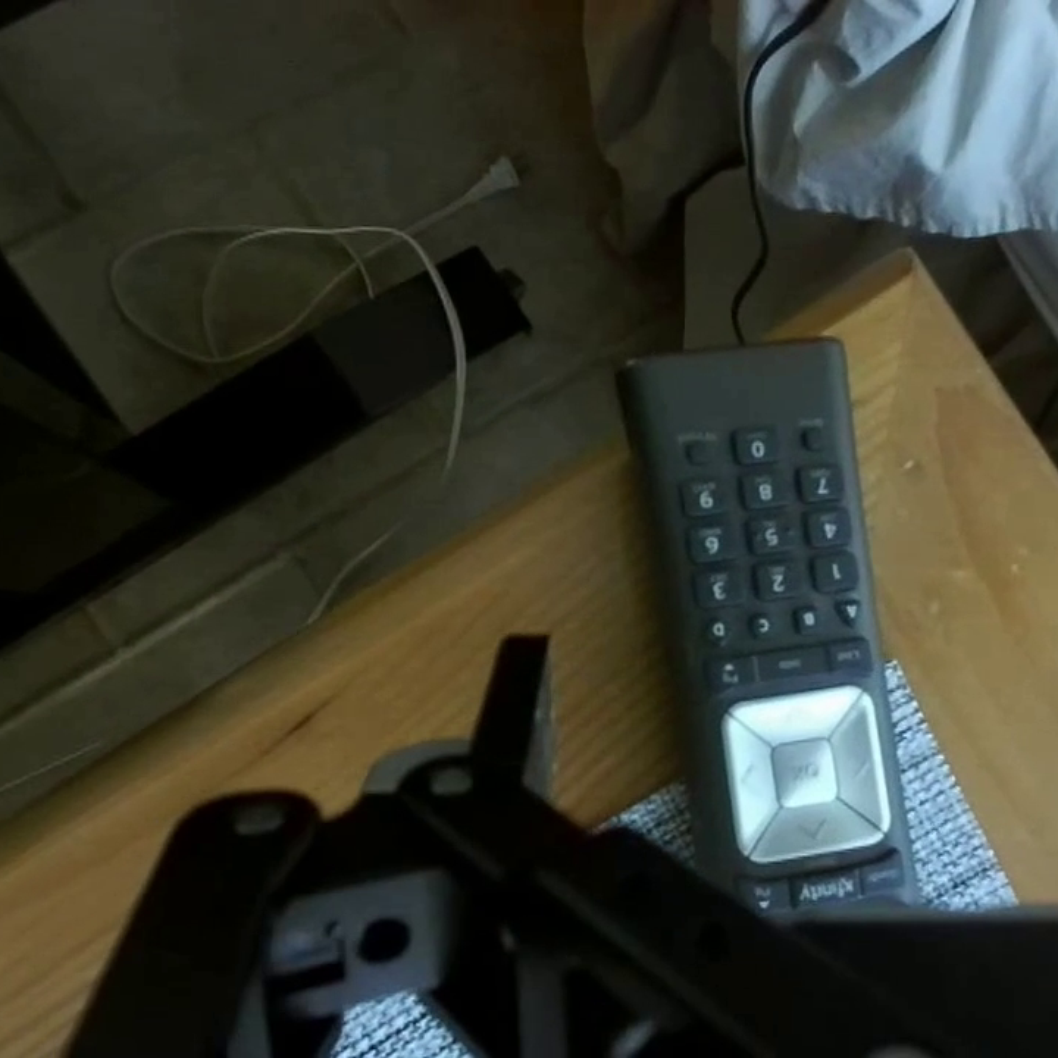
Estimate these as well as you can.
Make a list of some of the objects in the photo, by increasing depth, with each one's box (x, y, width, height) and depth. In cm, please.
black remote control: [619, 339, 298, 575]; 23.6 cm
gray woven placemat: [334, 661, 680, 397]; 26.3 cm

